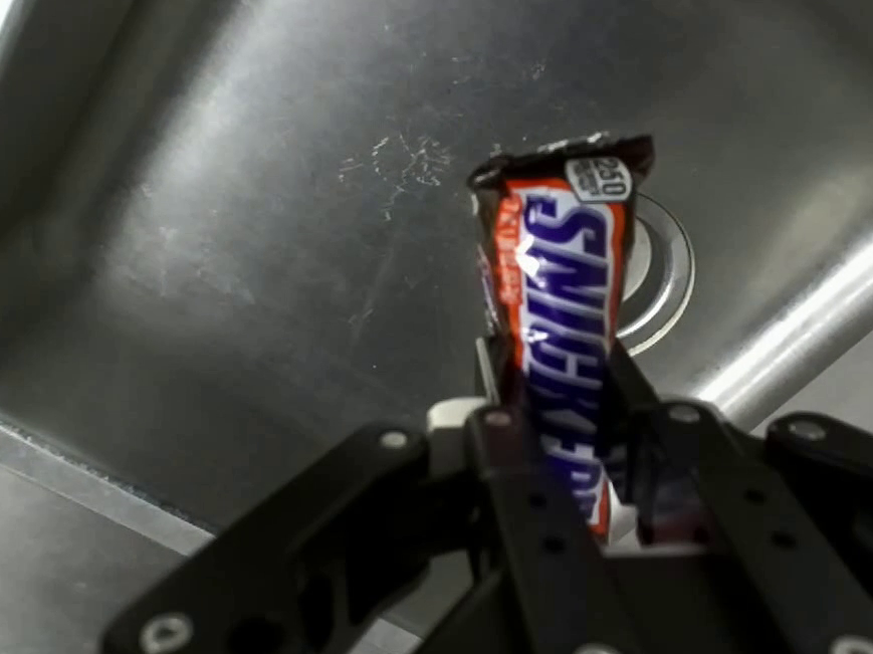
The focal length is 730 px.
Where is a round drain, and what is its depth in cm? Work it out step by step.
Pixel: (662, 264)
Opposite edges: (647, 347), (669, 213)
Span in the image = √((669 − 647)² + (347 − 213)²) = 136 px
Actual span ≈ 8.5 cm
Distance from the camera = focal length × actual span / span in the image = 730 × 8.5 / 136 = 45.6 cm
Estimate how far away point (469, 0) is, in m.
0.357
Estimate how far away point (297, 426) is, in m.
0.464
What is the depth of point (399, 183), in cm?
40.5
